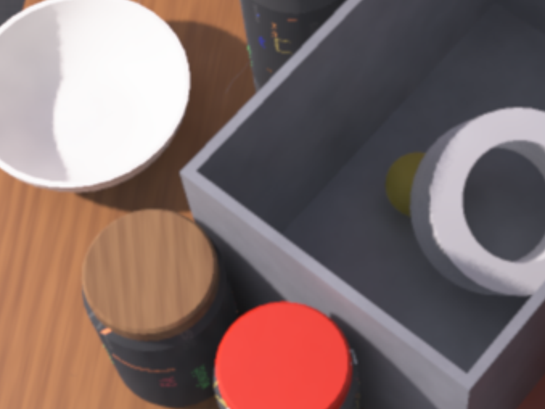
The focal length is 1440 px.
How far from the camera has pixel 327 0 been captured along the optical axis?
854mm

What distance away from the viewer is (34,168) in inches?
38.61

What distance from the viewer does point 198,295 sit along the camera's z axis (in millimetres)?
807

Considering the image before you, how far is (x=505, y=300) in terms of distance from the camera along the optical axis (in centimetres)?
92.2

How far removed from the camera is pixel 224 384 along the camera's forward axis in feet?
2.506

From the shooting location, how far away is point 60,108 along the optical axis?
1.013m

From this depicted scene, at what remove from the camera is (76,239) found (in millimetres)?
971

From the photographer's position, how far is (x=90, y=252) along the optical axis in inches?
32.49

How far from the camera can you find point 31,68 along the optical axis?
3.329ft
